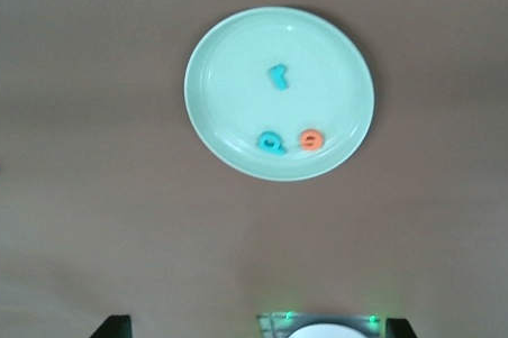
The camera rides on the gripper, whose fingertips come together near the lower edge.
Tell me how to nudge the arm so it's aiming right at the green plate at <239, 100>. 1.7 inches left / 3.9 inches up
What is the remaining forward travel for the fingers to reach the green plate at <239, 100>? 13.0 inches
